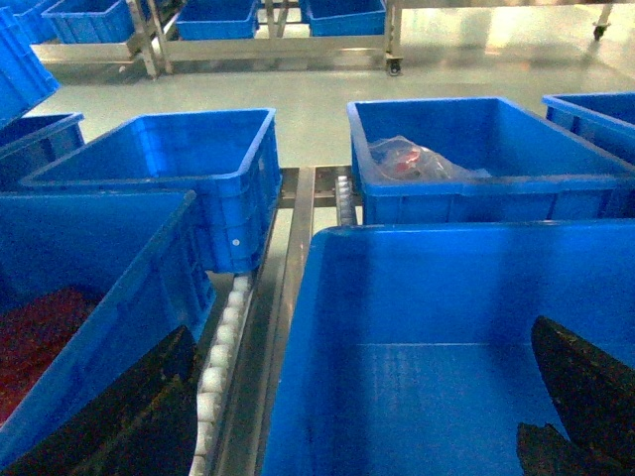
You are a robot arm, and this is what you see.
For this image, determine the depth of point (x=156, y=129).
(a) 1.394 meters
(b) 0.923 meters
(b) 0.923 meters
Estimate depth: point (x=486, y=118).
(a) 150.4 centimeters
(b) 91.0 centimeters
(b) 91.0 centimeters
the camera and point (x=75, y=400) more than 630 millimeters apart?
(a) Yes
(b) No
(b) No
